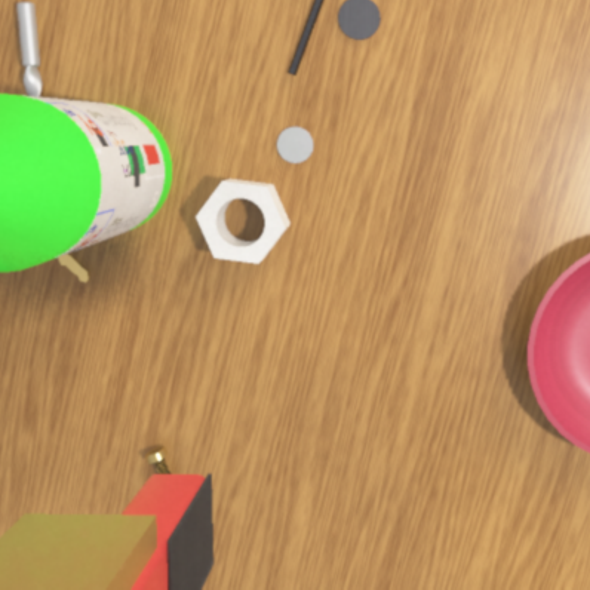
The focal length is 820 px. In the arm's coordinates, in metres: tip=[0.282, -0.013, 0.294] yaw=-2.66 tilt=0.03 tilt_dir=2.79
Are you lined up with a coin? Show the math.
Coin: pixel (295, 144)
Going straight down, the gripper lands at: (399, 284)
Error right in the picture: about -0.053 m
Error up in the picture: about 0.073 m
Picture right, in the arm's axes = (cos(yaw), sin(yaw)) = (cos(-2.66), sin(-2.66)) = (-0.886, -0.463)
Picture up, in the arm's axes = (-sin(yaw), cos(yaw)) = (0.463, -0.886)
Move = error right * picture right + error up * picture up = -0.053 * (-0.886, -0.463) + 0.073 * (0.463, -0.886) = (0.081, -0.040) m
Target = tip + move = (0.282, -0.013) + (0.081, -0.040) = (0.363, -0.053) m
Distance to move = sqrt(0.081^2 + (-0.040)^2) = 0.090 m
Lined up (within 0.02 m)? 0.090 >= 0.02, so no
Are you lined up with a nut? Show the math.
Nut: pixel (223, 234)
Going straight down, the gripper lands at: (399, 284)
Error right in the picture: about -0.089 m
Error up in the picture: about 0.027 m
Picture right, in the arm's axes = (cos(yaw), sin(yaw)) = (cos(-2.66), sin(-2.66)) = (-0.886, -0.463)
Picture up, in the arm's axes = (-sin(yaw), cos(yaw)) = (0.463, -0.886)
Move = error right * picture right + error up * picture up = -0.089 * (-0.886, -0.463) + 0.027 * (0.463, -0.886) = (0.091, 0.017) m
Target = tip + move = (0.282, -0.013) + (0.091, 0.017) = (0.373, 0.004) m
Distance to move = sqrt(0.091^2 + 0.017^2) = 0.093 m
Lined up (within 0.02 m)? 0.093 >= 0.02, so no
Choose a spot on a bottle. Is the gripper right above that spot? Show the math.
Bottle: pixel (36, 178)
Going straight down, the gripper lands at: (399, 284)
Error right in the picture: about -0.127 m
Error up in the picture: about 0.063 m
Picture right, in the arm's axes = (cos(yaw), sin(yaw)) = (cos(-2.66), sin(-2.66)) = (-0.886, -0.463)
Picture up, in the arm's axes = (-sin(yaw), cos(yaw)) = (0.463, -0.886)
Move = error right * picture right + error up * picture up = -0.127 * (-0.886, -0.463) + 0.063 * (0.463, -0.886) = (0.142, 0.003) m
Target = tip + move = (0.282, -0.013) + (0.142, 0.003) = (0.424, -0.010) m
Distance to move = sqrt(0.142^2 + 0.003^2) = 0.142 m
Lined up (within 0.02 m)? 0.142 >= 0.02, so no
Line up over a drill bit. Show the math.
Drill bit: pixel (30, 48)
Going straight down, the gripper lands at: (399, 284)
Error right in the picture: about -0.184 m
Error up in the picture: about 0.120 m
Picture right, in the arm's axes = (cos(yaw), sin(yaw)) = (cos(-2.66), sin(-2.66)) = (-0.886, -0.463)
Picture up, in the arm's axes = (-sin(yaw), cos(yaw)) = (0.463, -0.886)
Move = error right * picture right + error up * picture up = -0.184 * (-0.886, -0.463) + 0.120 * (0.463, -0.886) = (0.219, -0.021) m
Target = tip + move = (0.282, -0.013) + (0.219, -0.021) = (0.501, -0.034) m
Distance to move = sqrt(0.219^2 + (-0.021)^2) = 0.220 m
Lined up to begin with (within 0.02 m)? 0.220 >= 0.02, so no
